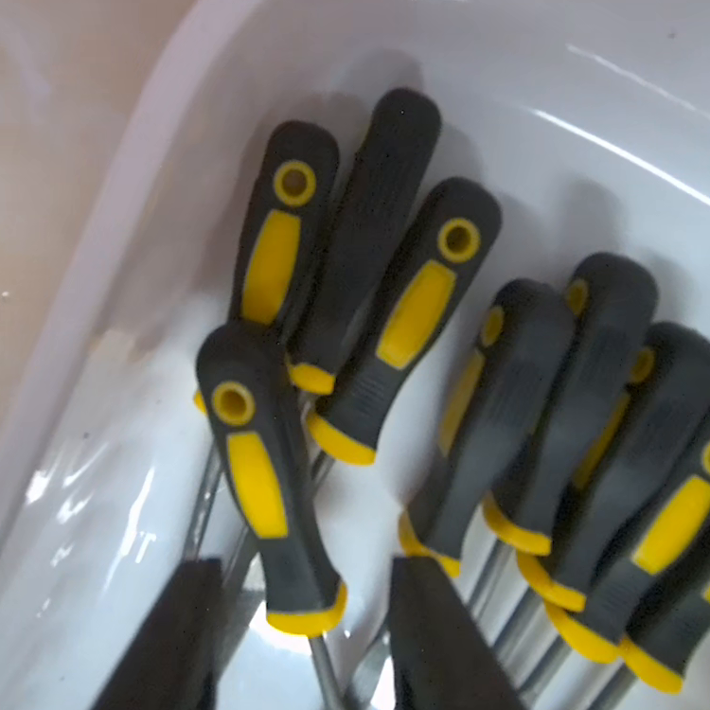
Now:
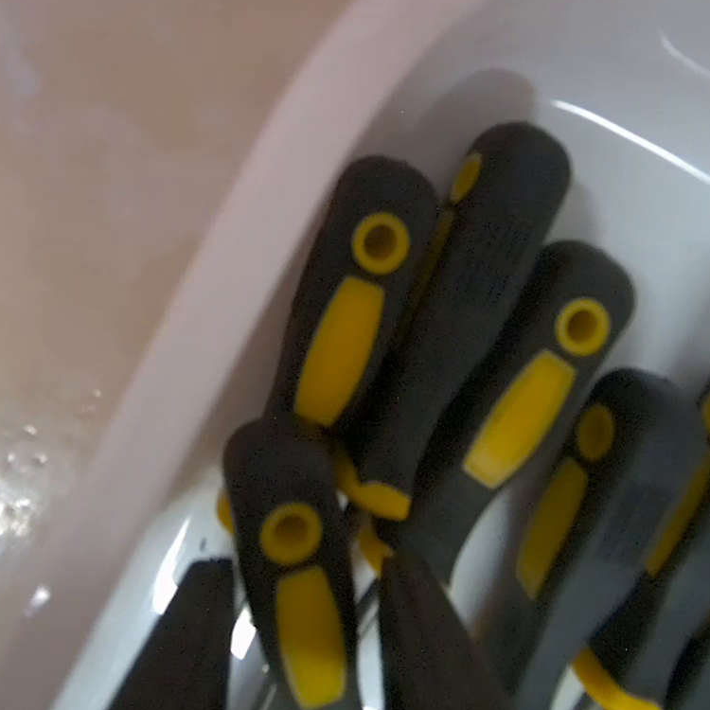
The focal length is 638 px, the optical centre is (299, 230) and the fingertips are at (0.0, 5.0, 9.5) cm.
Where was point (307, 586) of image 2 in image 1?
[249, 443]
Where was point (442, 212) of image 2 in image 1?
[344, 158]
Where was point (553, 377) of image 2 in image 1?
[439, 280]
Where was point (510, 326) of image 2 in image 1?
[405, 242]
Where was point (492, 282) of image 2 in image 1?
[383, 208]
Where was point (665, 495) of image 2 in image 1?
[539, 369]
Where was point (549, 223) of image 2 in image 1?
[427, 163]
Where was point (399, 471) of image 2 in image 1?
[323, 357]
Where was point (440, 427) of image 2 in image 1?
[359, 325]
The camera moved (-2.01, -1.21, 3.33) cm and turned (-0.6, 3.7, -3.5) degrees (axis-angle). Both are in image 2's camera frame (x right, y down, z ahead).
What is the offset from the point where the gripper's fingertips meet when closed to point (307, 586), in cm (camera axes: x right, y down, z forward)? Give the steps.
Match in image 1: (249, 443)
Lens distortion: small
Without the rotation = (249, 443) rotated by (0.6, -3.7, 3.5) degrees = (195, 433)
Shift in y = 433 - 586 = -153 px
Pixels from centre = 433 - 230 = 203 px
Depth = (focal length * move down - pixels from centre * move ahead) / shift = (638 * (-1.21) - 203 * 3.33) / (-153) = (-771.98 - 675.99) / (-153) = -1447.97 / (-153) = 9.5 cm
Right of the camera ~ 0.1 cm
Down from the camera ~ 5.0 cm
Offset = (right, down, depth) - fingertips = (0.1, 5.0, 9.5) - (0.0, 5.0, 9.5) = (0.1, 0.0, 0.0) cm
Would closing now pinch that exact spot? yes
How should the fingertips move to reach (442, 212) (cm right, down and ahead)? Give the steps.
Match in image 1: (344, 158)
Lens distortion: small
Without the rotation = (344, 158) rotated by (0.6, -3.7, 3.5) degrees = (307, 153)
Shift in x = 307 - 442 = -135 px
Pixels from centre = 307 - 299 = 8 px
Depth = (focal length * move right - pixels from centre * move ahead) / shift = (638 * (-2.01) - 8 * 3.33) / (-135) = (-1282.38 - 26.64) / (-135) = -1309.02 / (-135) = 9.7 cm
Right of the camera = (x - centre x) * depth / focal length = (442 - 299) * 9.7 / 638 = 2.2 cm
Down from the camera = (y - centre y) * depth / focal length = (212 - 230) * 9.7 / 638 = -0.3 cm
Offset = (right, down, depth) - fingertips = (2.2, -0.3, 9.7) - (0.0, 5.0, 9.5) = (2.2, -5.3, 0.2) cm
Would closing now pinch that exact spot? no
